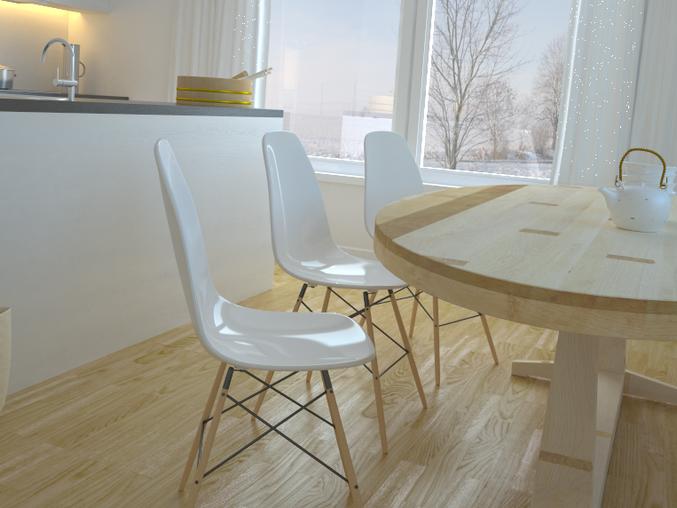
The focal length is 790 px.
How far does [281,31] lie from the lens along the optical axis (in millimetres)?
5192

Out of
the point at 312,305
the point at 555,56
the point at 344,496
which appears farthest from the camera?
the point at 555,56

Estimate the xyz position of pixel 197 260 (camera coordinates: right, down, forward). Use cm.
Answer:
(-33, 2, 187)

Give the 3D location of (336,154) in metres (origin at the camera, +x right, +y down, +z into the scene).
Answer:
(-0.01, -0.66, 5.17)

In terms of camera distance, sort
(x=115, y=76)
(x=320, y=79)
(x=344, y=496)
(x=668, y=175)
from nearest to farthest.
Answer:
(x=344, y=496), (x=668, y=175), (x=320, y=79), (x=115, y=76)

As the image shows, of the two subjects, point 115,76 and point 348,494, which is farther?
point 115,76

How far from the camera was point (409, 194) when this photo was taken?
11.0 feet

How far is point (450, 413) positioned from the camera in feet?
8.82

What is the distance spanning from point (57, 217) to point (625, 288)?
1.94 meters

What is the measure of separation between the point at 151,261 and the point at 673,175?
1.96 m

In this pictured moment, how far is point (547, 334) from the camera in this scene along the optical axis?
3723 mm

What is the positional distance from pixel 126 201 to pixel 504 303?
1.97m

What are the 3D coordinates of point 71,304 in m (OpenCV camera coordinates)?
(-0.94, 0.17, 2.77)

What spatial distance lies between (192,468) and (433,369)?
1.23 meters

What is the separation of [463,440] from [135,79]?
13.4 ft

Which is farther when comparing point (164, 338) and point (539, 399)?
point (164, 338)

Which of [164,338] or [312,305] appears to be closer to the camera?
[164,338]

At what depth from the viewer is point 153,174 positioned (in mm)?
3093

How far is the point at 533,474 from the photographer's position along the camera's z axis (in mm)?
2292

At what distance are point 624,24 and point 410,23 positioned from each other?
1275 mm

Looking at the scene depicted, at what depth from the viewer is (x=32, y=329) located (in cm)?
261

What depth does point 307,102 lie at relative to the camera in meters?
5.20

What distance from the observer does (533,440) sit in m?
2.53
